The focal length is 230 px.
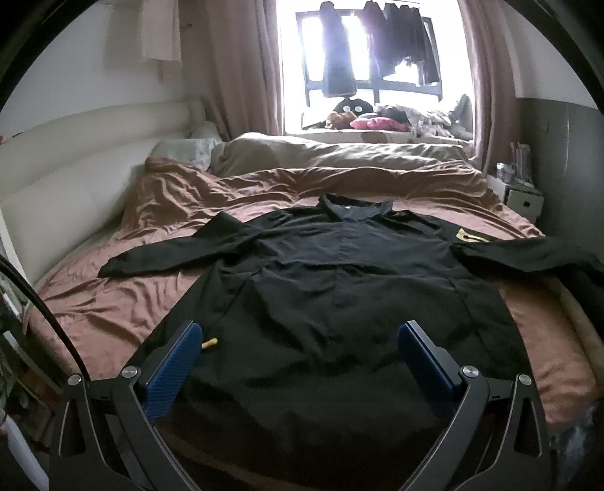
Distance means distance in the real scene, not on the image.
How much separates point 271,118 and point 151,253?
1417 millimetres

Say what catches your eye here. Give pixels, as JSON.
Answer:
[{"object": "large black long-sleeved shirt", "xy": [340, 287]}]

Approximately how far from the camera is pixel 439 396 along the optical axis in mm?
64

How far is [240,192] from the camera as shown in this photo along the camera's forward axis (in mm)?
1000

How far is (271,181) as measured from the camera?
1.041m

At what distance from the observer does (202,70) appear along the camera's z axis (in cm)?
137.1

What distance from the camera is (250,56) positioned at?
4.247 feet

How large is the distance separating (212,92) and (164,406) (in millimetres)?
2031

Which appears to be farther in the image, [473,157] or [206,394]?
[473,157]

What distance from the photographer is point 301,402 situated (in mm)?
227

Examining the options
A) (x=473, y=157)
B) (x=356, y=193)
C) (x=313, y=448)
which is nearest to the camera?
(x=313, y=448)

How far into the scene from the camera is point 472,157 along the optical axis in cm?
137.3

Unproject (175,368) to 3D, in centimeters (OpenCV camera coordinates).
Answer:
(-4.9, 4.5, 8.0)

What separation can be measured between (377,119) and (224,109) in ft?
3.986

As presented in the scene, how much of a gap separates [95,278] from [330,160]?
114.5 centimetres

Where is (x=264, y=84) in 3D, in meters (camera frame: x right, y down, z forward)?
(-0.248, -1.254, 1.419)

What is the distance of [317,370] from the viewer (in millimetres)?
263

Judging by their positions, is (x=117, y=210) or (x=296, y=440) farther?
(x=117, y=210)
